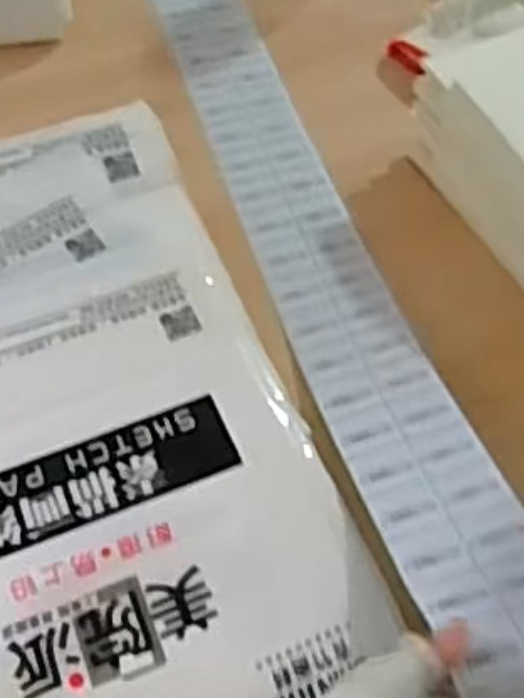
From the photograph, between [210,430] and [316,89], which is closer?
[210,430]

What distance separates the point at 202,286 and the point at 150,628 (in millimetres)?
231

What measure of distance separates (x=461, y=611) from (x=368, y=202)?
324 millimetres

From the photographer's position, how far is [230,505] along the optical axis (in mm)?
582

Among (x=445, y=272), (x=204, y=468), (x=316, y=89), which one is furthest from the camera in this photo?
(x=316, y=89)

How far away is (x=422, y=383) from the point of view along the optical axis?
0.634m

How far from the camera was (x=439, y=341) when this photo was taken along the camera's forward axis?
2.181 ft

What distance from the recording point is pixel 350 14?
852mm

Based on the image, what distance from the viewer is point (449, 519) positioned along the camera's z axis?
561mm

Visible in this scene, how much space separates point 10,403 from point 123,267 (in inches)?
5.10

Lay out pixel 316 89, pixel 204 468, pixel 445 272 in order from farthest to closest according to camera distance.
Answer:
1. pixel 316 89
2. pixel 445 272
3. pixel 204 468

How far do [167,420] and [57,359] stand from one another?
83mm

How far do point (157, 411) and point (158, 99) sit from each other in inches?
11.43

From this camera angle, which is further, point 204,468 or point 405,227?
point 405,227

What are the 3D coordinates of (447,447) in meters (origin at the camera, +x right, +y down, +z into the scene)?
(0.112, 0.057, 0.596)

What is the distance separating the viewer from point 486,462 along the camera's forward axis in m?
0.584

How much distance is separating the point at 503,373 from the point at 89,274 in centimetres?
28.8

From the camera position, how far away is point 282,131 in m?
0.762

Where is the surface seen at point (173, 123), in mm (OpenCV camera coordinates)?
(-70, -181, 757)

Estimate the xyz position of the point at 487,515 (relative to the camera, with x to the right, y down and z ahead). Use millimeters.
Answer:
(126, 91, 559)

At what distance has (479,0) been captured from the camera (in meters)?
0.806

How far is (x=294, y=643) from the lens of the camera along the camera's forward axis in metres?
0.550
